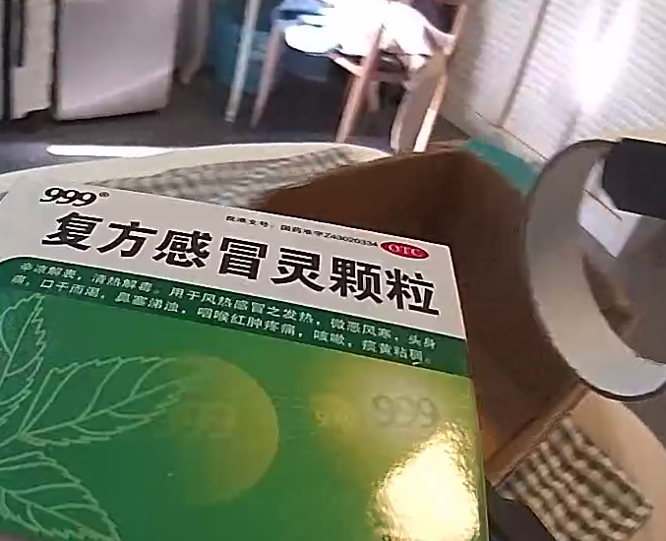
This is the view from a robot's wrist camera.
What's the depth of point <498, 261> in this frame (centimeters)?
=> 55.0 centimeters
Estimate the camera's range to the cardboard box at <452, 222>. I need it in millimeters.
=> 576 millimeters
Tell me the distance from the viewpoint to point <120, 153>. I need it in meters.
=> 1.717 meters
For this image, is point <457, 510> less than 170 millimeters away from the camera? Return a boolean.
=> true
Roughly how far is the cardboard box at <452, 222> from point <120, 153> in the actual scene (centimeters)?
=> 139.7 centimeters
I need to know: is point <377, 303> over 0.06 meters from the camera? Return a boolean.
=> true
